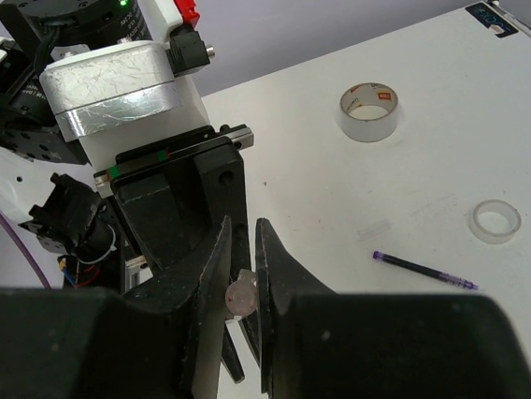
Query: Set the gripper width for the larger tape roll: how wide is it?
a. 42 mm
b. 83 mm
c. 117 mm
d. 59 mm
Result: b
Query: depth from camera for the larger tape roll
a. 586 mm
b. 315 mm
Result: a
